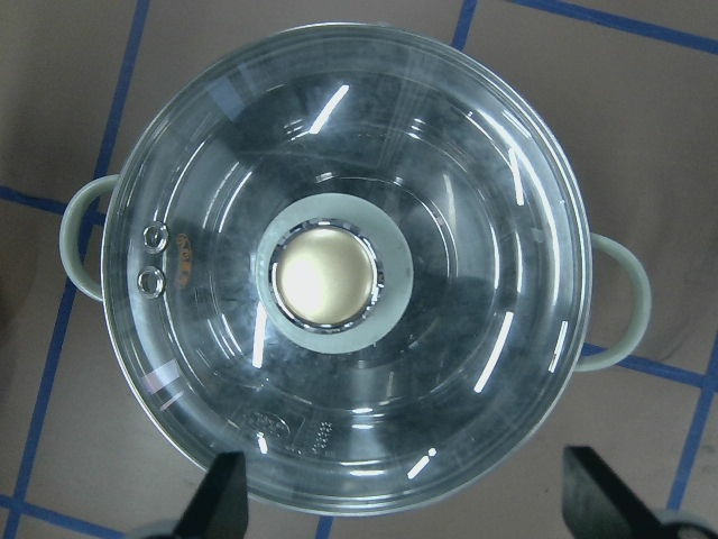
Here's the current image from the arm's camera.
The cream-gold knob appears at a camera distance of 198 mm.
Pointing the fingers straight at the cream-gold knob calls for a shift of 26 mm left and 54 mm up.
